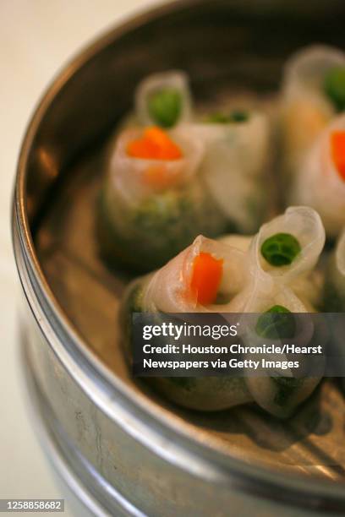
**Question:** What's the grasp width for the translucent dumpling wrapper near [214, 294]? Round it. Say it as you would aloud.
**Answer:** Five centimetres

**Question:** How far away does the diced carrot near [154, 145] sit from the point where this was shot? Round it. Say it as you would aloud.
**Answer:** Twenty-eight centimetres

